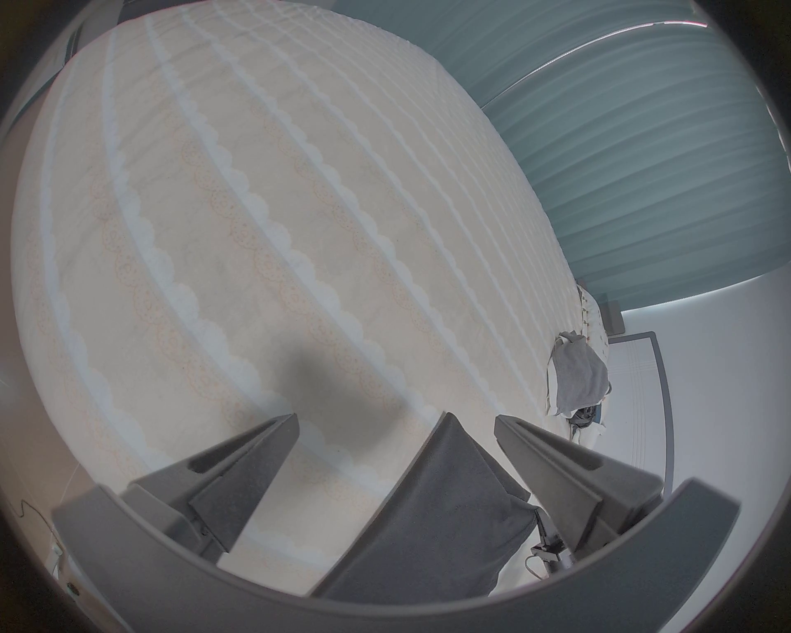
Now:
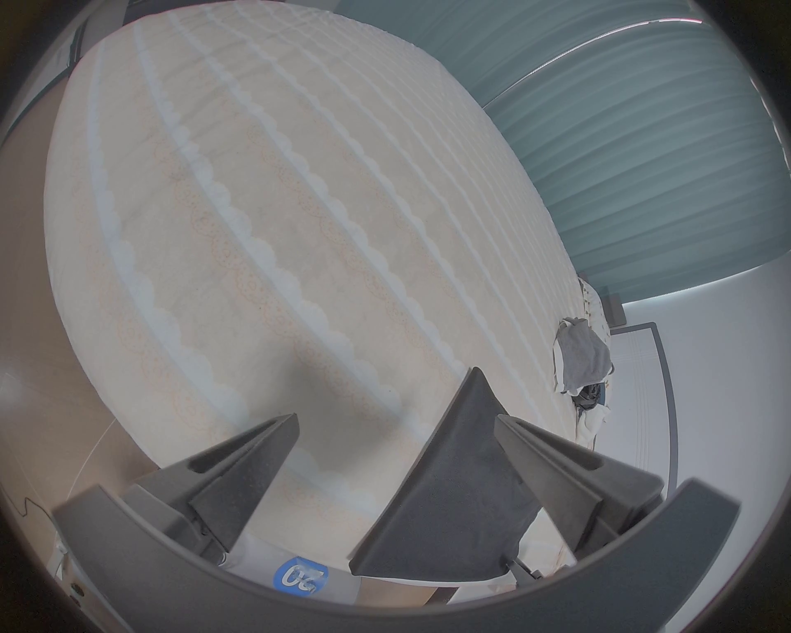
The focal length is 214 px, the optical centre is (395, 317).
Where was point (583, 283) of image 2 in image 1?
[582, 291]
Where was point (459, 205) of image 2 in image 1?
[443, 216]
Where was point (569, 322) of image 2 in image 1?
[565, 337]
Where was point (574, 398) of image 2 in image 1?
[568, 419]
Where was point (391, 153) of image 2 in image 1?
[359, 158]
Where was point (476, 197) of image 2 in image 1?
[464, 205]
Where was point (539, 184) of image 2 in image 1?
[538, 187]
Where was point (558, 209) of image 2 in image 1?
[558, 213]
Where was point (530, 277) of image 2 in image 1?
[525, 293]
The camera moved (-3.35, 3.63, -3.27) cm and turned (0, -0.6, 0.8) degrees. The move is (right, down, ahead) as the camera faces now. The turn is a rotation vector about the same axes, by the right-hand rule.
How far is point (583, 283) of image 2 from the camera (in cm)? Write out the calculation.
In image 1: (582, 291)
Lens distortion: too large to triangulate
Depth ≈ 104.3 cm
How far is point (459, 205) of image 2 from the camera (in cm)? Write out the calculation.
In image 1: (443, 216)
Lens distortion: too large to triangulate
Depth ≈ 29.2 cm
